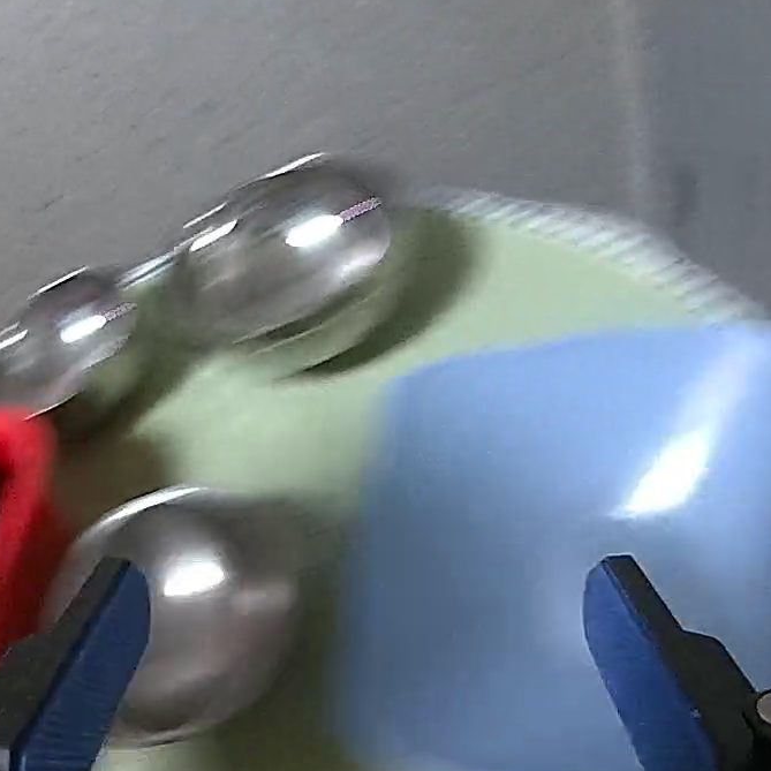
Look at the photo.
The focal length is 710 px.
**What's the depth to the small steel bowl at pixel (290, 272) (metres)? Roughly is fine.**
0.39 m

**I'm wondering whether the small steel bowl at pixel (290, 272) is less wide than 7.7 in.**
Yes

